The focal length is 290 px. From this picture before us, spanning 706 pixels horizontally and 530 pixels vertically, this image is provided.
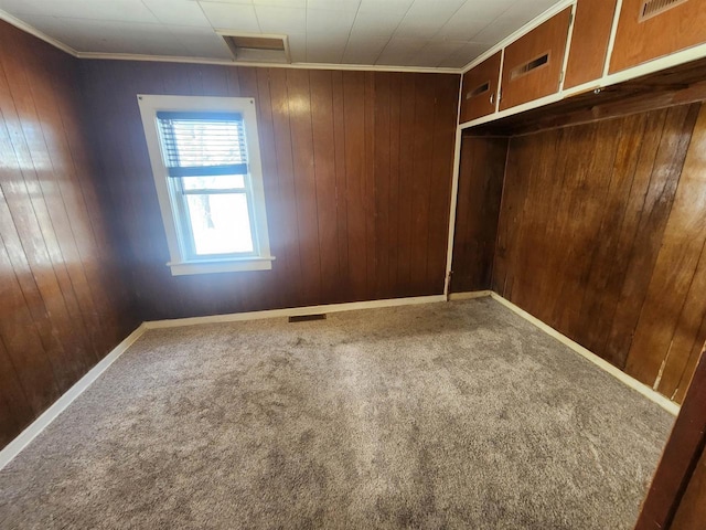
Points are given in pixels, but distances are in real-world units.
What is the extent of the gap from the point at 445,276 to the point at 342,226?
1.29 metres

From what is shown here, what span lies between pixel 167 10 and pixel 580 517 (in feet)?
10.6

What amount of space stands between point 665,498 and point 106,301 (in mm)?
3098

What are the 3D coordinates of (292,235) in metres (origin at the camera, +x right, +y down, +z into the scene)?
(-0.58, -0.28, 2.80)

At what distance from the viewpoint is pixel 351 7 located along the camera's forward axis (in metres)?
1.65

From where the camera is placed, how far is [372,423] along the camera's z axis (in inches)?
65.4

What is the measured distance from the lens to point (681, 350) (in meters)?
1.66

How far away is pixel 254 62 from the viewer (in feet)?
7.74

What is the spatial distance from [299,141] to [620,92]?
2204mm

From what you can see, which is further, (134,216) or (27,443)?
(134,216)

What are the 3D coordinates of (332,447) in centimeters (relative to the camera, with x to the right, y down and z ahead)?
(-11, 96, 151)

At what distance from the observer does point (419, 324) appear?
2.77 meters

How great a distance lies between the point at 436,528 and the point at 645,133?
2458 mm

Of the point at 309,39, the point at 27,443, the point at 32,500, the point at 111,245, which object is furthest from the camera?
the point at 111,245

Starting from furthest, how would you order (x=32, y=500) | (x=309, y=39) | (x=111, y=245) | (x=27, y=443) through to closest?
1. (x=111, y=245)
2. (x=309, y=39)
3. (x=27, y=443)
4. (x=32, y=500)

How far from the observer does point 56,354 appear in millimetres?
1821

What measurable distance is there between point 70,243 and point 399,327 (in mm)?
2602

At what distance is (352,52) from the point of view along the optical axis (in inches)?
88.5

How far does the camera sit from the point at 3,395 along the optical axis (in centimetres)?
150

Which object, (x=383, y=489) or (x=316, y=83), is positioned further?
(x=316, y=83)

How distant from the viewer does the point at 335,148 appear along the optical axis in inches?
105

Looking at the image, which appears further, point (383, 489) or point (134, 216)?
point (134, 216)

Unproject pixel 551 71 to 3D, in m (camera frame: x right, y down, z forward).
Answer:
(1.16, -1.14, 1.69)
